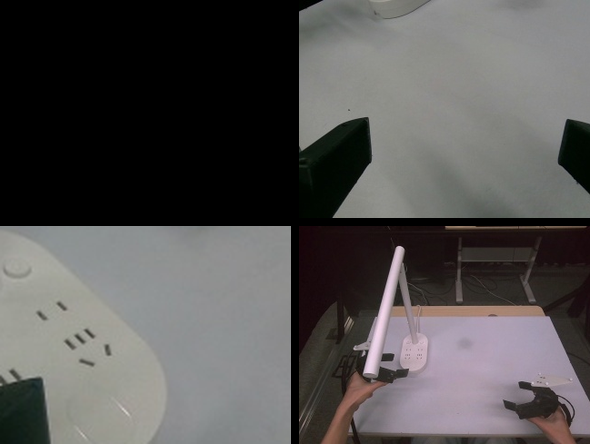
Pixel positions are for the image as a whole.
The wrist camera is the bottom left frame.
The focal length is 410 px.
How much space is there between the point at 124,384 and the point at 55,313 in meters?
0.057

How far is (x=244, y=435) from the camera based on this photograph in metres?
0.236

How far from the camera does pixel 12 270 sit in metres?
0.245

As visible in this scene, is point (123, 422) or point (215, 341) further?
point (215, 341)

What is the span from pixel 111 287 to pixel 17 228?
8.4 cm

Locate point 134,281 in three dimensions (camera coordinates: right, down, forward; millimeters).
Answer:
(-7, -38, 304)

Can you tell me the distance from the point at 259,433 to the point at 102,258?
17.0 cm

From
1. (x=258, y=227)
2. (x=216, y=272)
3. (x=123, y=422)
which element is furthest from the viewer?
(x=258, y=227)

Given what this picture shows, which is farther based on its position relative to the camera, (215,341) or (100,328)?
(215,341)

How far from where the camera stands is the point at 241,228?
36.7 cm

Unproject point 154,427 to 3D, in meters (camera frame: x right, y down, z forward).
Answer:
(0.005, 0.045, 0.197)

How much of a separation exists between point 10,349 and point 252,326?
0.166 metres

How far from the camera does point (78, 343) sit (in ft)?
0.728

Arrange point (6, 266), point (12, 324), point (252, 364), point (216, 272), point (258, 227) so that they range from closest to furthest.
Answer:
point (12, 324), point (6, 266), point (252, 364), point (216, 272), point (258, 227)

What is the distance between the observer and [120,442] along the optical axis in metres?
0.190

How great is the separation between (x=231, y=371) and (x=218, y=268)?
3.94 inches

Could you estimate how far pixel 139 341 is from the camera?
228mm

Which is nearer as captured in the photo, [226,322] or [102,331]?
[102,331]

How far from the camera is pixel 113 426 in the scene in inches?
7.66

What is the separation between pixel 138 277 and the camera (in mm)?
307

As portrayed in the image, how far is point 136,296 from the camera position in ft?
0.967

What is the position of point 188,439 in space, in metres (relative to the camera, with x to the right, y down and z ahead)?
(0.025, 0.060, 0.230)

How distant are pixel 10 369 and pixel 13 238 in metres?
0.097
